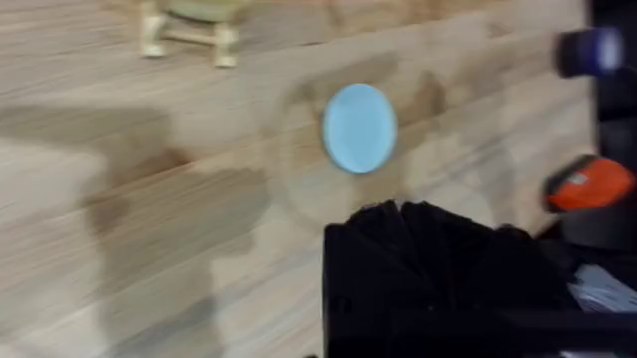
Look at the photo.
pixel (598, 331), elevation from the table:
13.5 inches.
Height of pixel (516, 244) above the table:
12.2 inches.
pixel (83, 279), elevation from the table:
0.0 inches.
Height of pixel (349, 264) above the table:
11.3 inches.
